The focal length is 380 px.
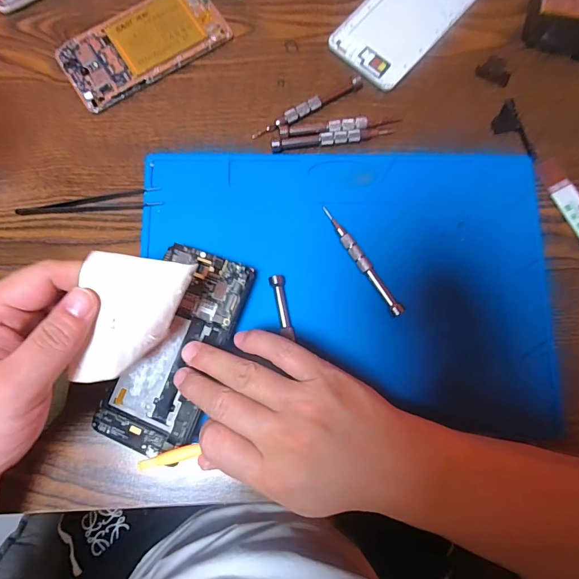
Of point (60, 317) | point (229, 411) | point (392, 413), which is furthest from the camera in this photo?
point (392, 413)

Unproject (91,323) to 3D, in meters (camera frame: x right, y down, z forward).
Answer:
(-0.111, 0.020, 0.209)

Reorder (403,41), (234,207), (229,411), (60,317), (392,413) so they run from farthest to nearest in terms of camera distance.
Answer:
(403,41), (234,207), (392,413), (229,411), (60,317)

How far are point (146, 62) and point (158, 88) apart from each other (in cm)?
2.3

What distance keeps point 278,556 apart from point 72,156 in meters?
0.402

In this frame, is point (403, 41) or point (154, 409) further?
point (403, 41)

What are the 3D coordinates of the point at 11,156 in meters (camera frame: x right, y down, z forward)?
(-0.233, -0.111, 0.313)

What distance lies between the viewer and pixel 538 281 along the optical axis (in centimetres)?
31.2

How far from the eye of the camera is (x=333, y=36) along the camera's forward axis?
34.6cm

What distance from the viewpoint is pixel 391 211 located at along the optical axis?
1.051 ft

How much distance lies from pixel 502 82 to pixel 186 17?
0.283 meters

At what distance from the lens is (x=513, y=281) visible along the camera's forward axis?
311mm

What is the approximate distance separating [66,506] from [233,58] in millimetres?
385

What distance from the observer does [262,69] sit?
341 millimetres

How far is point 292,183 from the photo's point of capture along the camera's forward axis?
0.317 m

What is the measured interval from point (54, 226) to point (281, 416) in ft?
0.792

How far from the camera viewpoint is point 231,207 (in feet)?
1.030

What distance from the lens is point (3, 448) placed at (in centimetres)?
18.1

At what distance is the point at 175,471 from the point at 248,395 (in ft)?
0.345

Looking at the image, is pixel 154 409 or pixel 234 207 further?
pixel 234 207

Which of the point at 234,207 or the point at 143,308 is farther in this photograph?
the point at 234,207

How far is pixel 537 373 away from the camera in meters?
0.299

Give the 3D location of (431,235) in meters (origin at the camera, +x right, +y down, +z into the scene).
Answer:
(0.115, -0.043, 0.317)
